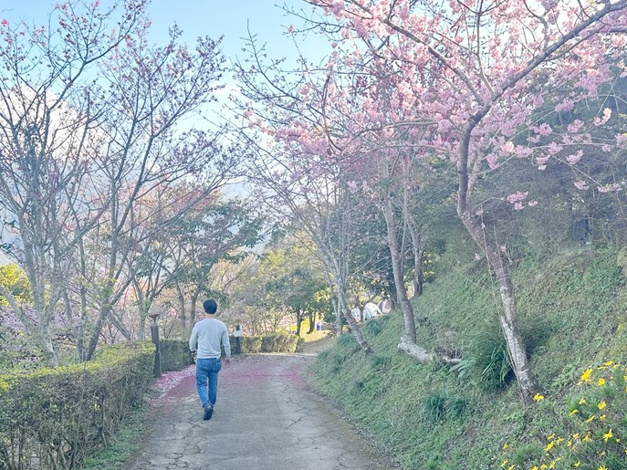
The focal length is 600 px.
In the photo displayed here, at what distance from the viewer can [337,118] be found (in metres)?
8.48

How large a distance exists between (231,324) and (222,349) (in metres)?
27.7

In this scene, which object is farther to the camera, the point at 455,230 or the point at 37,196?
the point at 455,230

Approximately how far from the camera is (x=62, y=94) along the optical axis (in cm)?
846

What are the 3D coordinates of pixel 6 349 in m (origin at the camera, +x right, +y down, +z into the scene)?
(-6.46, 2.42, 12.69)

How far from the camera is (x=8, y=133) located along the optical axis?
8353 millimetres

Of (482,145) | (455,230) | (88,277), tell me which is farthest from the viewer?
(455,230)

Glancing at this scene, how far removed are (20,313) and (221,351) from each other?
284 cm

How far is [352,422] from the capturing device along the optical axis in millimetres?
8718

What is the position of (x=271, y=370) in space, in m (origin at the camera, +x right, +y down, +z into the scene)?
(-1.37, 4.39, 19.64)

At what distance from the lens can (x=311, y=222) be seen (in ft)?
50.5

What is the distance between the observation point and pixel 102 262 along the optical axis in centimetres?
1093

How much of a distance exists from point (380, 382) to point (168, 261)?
1600cm

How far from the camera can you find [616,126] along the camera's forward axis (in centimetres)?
798

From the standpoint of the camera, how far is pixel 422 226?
44.7ft

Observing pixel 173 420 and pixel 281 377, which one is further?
pixel 281 377

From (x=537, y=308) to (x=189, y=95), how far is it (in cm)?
624

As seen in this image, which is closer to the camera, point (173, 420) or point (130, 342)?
point (173, 420)

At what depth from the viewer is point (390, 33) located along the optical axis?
6243 millimetres

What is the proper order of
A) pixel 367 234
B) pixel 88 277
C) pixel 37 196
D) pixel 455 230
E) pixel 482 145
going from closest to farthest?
pixel 482 145 < pixel 37 196 < pixel 88 277 < pixel 455 230 < pixel 367 234

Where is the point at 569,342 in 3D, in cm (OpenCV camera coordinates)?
(271, 114, 641)

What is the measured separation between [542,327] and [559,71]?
2823 mm

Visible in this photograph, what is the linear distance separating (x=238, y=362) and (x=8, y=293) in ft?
56.0
